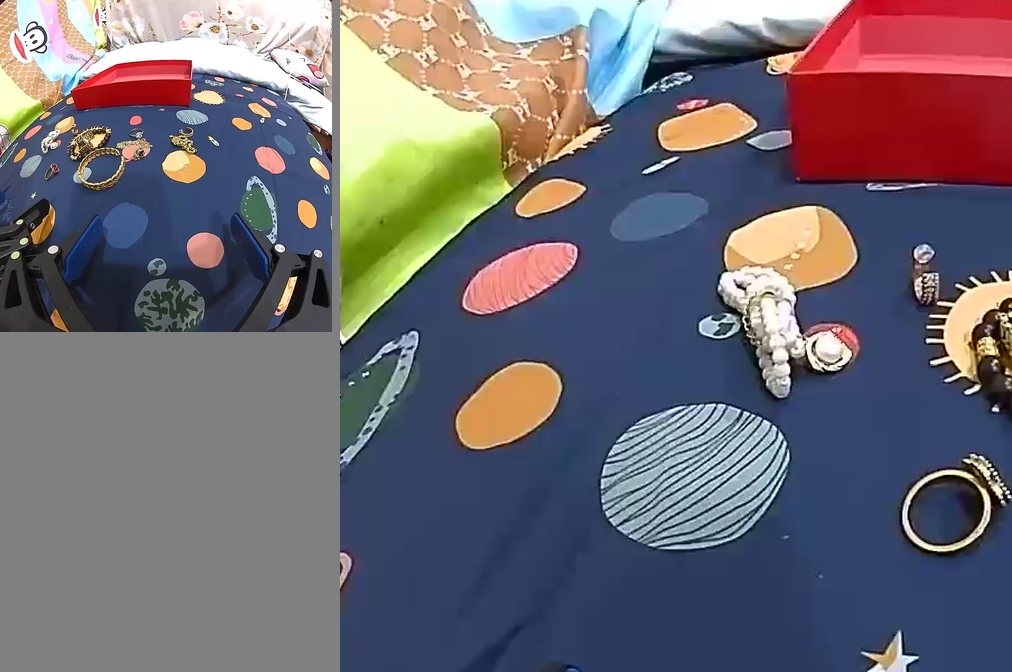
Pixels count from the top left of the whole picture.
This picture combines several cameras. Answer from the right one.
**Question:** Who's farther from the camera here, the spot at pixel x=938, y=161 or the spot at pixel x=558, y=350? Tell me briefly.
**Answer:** The spot at pixel x=938, y=161 is more distant.

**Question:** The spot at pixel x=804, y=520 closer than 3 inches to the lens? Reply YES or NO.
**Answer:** NO

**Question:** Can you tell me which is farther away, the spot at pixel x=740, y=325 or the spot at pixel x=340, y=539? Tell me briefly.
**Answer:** The spot at pixel x=740, y=325 is more distant.

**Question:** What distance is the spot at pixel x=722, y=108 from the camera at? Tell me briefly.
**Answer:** 15.7 inches.

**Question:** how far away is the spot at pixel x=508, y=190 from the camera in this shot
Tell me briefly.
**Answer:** That's 15.0 inches.

